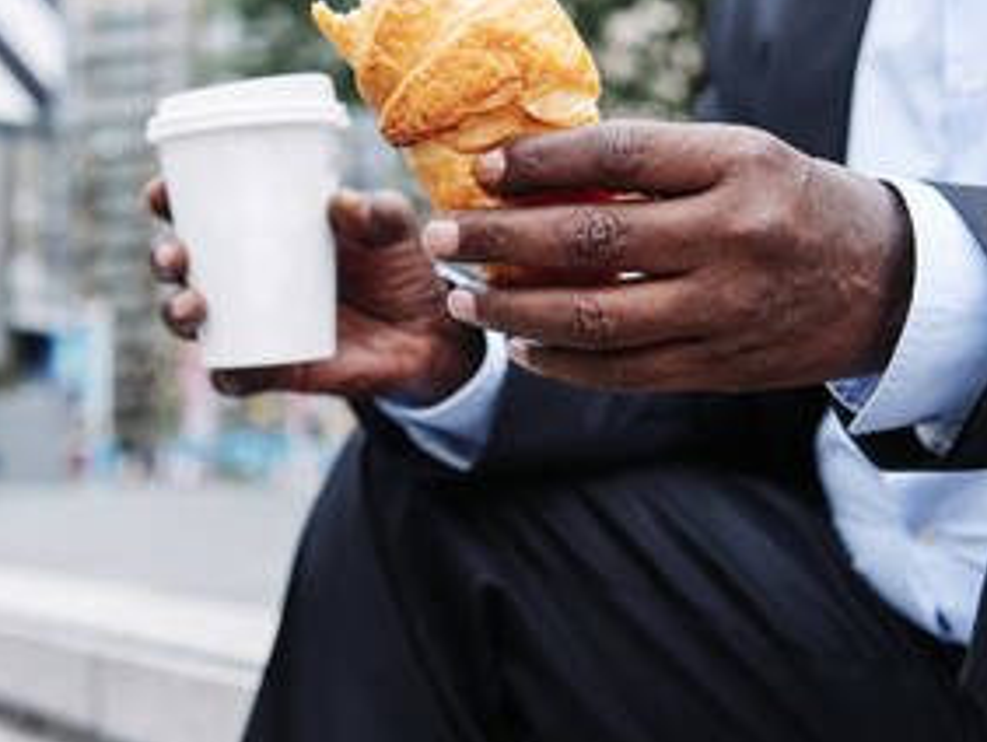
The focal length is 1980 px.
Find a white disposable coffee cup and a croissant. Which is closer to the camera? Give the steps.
White disposable coffee cup: at (257, 211), depth ≈ 83.1 cm
Croissant: at (460, 61), depth ≈ 66.3 cm
Comparison: 66.3 < 83.1
Closer: croissant
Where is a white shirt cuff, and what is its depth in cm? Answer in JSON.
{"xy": [932, 334], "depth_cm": 64.7}
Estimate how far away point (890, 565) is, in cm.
86.5
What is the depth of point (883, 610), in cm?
85.3
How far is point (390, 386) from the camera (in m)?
0.877
